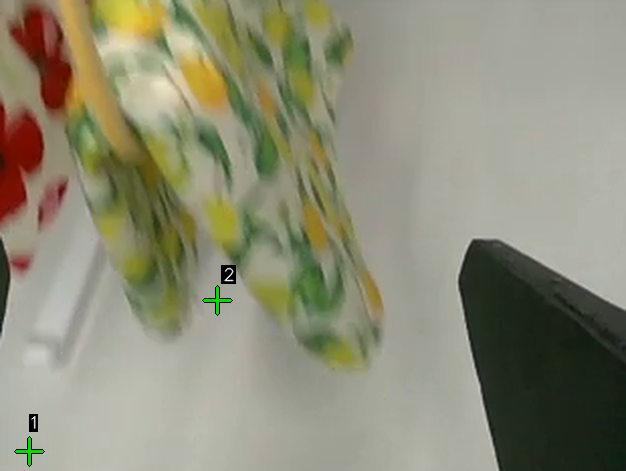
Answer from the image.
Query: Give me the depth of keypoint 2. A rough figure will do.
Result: 632mm
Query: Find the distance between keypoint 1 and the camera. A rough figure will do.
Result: 579mm
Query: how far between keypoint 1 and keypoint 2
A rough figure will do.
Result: 187mm
